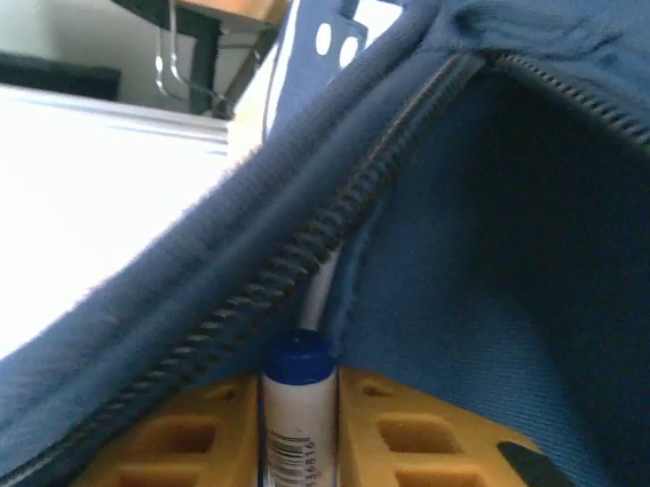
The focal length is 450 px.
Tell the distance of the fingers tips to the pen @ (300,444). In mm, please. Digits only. 15
